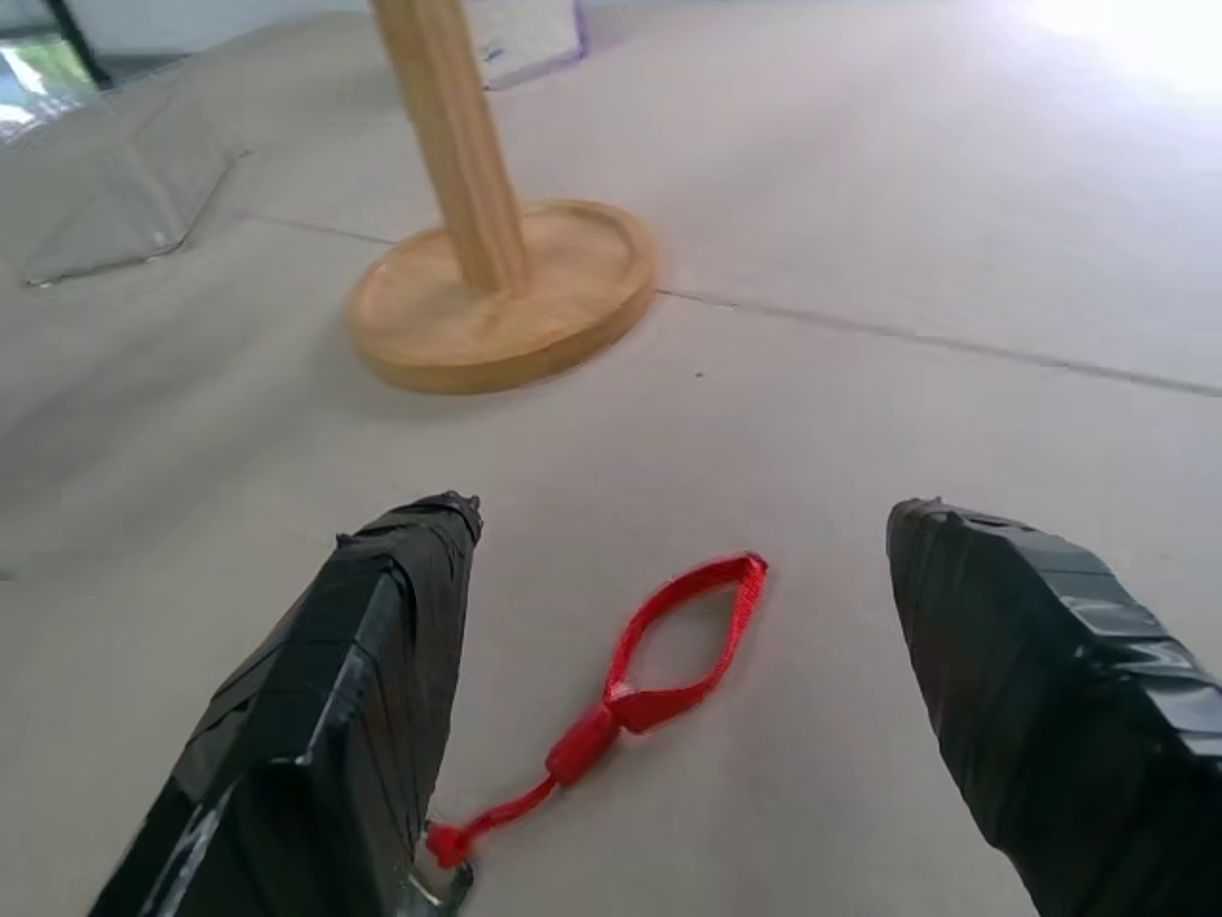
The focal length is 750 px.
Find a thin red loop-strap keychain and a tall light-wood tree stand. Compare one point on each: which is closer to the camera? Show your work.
Thin red loop-strap keychain: at (638, 711), depth ≈ 14.3 cm
Tall light-wood tree stand: at (493, 300), depth ≈ 27.5 cm
Comparison: 14.3 < 27.5
Closer: thin red loop-strap keychain
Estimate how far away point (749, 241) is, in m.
0.29
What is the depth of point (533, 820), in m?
0.14
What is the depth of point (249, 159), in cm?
49.8
